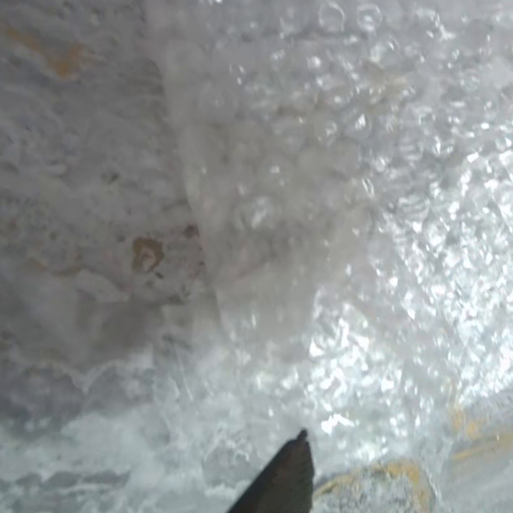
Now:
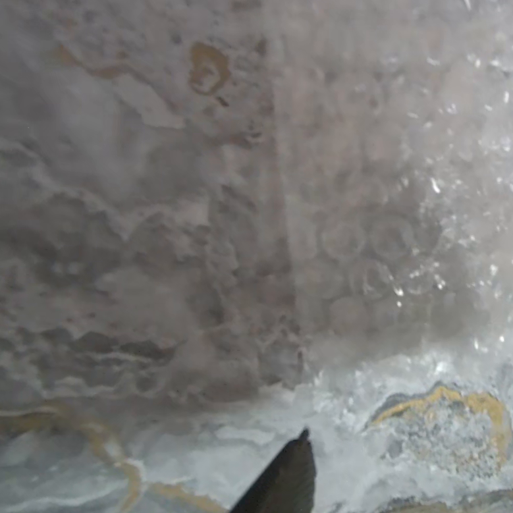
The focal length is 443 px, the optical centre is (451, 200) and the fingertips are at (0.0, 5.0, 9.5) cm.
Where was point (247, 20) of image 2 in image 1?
[175, 215]
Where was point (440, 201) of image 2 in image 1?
[345, 321]
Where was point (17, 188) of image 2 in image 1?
out of view
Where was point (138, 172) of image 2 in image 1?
[94, 339]
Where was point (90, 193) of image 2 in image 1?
[56, 362]
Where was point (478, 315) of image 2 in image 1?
[393, 407]
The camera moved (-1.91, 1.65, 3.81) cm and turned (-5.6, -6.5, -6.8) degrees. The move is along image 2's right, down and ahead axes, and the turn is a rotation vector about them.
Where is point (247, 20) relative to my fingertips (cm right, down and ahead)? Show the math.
Same point in image 1: (175, 215)
Lens distortion: small, but non-square pixels can throw off triangulation
Depth by eye ≈ 8.4 cm
Right of the camera ≈ -3.9 cm
Down from the camera ≈ -3.2 cm
Offset = (right, down, depth) - fingertips = (-3.9, -3.2, 8.4) - (0.0, 5.0, 9.5) = (-3.9, -8.2, -1.1) cm
Would closing now pinch that exact spot? no
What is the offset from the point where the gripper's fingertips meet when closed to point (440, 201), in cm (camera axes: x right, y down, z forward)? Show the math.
Same point in image 1: (345, 321)
Lens distortion: small, but non-square pixels can throw off triangulation
Depth by eye ≈ 10.9 cm
Right of the camera = (x - centre x) * depth / focal length = (440 - 451) * 10.9 / 443 = -0.3 cm
Down from the camera = (y - centre y) * depth / focal length = (201 - 200) * 10.9 / 443 = 0.0 cm
Offset = (right, down, depth) - fingertips = (-0.3, 0.0, 10.9) - (0.0, 5.0, 9.5) = (-0.3, -5.0, 1.4) cm
Would closing now pinch that exact spot? no
